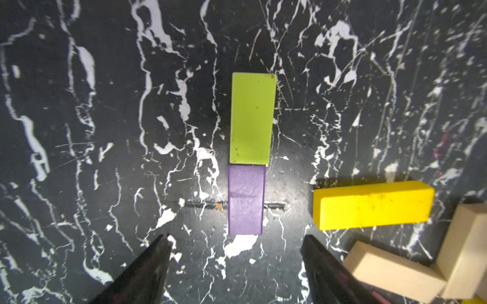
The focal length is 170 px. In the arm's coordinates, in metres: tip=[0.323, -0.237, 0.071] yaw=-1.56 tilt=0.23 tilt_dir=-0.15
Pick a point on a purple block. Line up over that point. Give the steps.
Purple block: at (246, 198)
Spot straight below the gripper: (236, 202)
Offset right in the picture ≈ 0.008 m
Offset up in the picture ≈ 0.004 m
Picture right, in the arm's axes = (cos(yaw), sin(yaw)) = (cos(-1.56), sin(-1.56)) = (0.011, -1.000)
Picture up, in the arm's axes = (-sin(yaw), cos(yaw)) = (1.000, 0.011)
Move = offset right · picture right + offset up · picture up = 0.008 · (0.011, -1.000) + 0.004 · (1.000, 0.011) = (0.004, -0.008) m
New position = tip + move = (0.323, -0.237) + (0.004, -0.008) = (0.327, -0.245) m
Length of the move = √(0.004² + (-0.008)²) = 0.009 m
Lined up to begin with (within 0.02 m)? 0.009 < 0.02, so yes
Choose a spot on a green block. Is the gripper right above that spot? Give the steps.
Green block: at (251, 118)
Spot straight below the gripper: (236, 202)
Offset right in the picture ≈ 0.011 m
Offset up in the picture ≈ 0.063 m
Picture right, in the arm's axes = (cos(yaw), sin(yaw)) = (cos(-1.56), sin(-1.56)) = (0.011, -1.000)
Picture up, in the arm's axes = (-sin(yaw), cos(yaw)) = (1.000, 0.011)
Move = offset right · picture right + offset up · picture up = 0.011 · (0.011, -1.000) + 0.063 · (1.000, 0.011) = (0.063, -0.010) m
New position = tip + move = (0.323, -0.237) + (0.063, -0.010) = (0.386, -0.247) m
Length of the move = √(0.063² + (-0.010)²) = 0.064 m
Lined up (within 0.02 m)? 0.064 ≥ 0.02, so no
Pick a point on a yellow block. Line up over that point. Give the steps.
Yellow block: at (372, 205)
Spot straight below the gripper: (236, 202)
Offset right in the picture ≈ 0.110 m
Offset up in the picture ≈ -0.003 m
Picture right, in the arm's axes = (cos(yaw), sin(yaw)) = (cos(-1.56), sin(-1.56)) = (0.011, -1.000)
Picture up, in the arm's axes = (-sin(yaw), cos(yaw)) = (1.000, 0.011)
Move = offset right · picture right + offset up · picture up = 0.110 · (0.011, -1.000) + (-0.003) · (1.000, 0.011) = (-0.002, -0.110) m
New position = tip + move = (0.323, -0.237) + (-0.002, -0.110) = (0.321, -0.347) m
Length of the move = √((-0.002)² + (-0.110)²) = 0.110 m
Lined up to begin with (within 0.02 m)? 0.110 ≥ 0.02, so no
